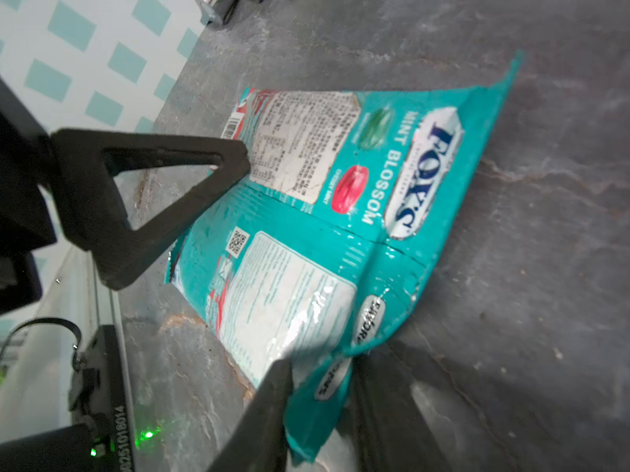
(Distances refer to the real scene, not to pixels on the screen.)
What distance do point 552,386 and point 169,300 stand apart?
21.8 cm

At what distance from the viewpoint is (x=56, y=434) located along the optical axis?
182mm

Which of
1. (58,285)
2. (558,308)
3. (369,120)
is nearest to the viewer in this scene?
(558,308)

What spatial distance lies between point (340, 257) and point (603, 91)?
3.68 inches

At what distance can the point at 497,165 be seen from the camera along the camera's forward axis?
3.57 inches

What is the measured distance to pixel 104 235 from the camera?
109 mm

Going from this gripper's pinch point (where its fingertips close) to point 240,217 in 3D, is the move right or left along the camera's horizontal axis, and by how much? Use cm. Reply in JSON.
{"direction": "left", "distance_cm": 3.8}

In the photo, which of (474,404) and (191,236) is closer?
(474,404)

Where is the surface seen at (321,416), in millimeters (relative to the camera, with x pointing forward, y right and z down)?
(77, 2, 48)

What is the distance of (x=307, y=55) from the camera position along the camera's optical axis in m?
0.167

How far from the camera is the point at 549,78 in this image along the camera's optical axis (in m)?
0.086

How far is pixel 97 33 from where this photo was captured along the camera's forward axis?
0.938 feet

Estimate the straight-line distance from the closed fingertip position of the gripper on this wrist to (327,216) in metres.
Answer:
0.055

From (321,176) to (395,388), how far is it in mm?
79

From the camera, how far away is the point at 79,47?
28.6 cm

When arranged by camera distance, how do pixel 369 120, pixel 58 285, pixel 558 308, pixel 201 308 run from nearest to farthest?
pixel 558 308, pixel 369 120, pixel 201 308, pixel 58 285

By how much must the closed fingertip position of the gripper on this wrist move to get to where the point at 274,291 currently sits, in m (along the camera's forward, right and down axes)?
(0.002, -0.018, -0.029)

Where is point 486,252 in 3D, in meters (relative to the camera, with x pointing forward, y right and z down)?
(0.087, 0.058, 0.005)

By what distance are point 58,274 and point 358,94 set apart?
19.63 inches

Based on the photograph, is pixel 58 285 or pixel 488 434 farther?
pixel 58 285

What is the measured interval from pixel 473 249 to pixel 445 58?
7.8 centimetres

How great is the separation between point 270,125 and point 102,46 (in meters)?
0.303

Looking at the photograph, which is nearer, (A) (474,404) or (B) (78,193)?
(A) (474,404)

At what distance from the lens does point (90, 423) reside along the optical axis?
19.5cm

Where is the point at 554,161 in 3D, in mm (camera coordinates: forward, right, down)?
(81, 76, -22)

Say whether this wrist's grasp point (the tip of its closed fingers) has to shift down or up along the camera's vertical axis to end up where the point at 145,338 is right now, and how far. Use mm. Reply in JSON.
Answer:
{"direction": "down", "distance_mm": 27}

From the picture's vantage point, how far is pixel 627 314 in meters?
0.067
